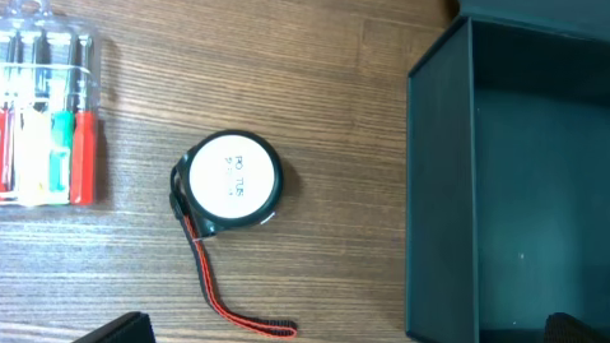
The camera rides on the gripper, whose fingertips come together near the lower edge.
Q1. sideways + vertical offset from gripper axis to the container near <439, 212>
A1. right: 5 centimeters, then down: 4 centimeters

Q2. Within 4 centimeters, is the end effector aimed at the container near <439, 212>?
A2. no

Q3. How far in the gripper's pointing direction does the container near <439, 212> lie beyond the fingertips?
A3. approximately 13 centimeters

